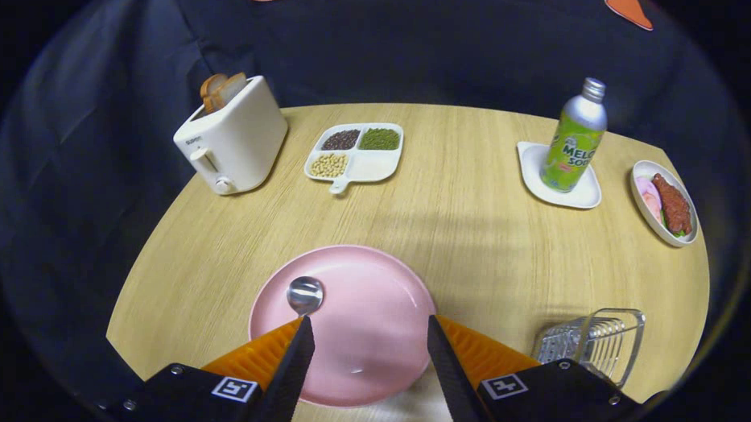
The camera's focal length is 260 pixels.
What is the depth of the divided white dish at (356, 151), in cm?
45.3
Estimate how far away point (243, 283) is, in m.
0.326
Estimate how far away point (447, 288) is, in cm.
27.7
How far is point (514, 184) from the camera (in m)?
0.347
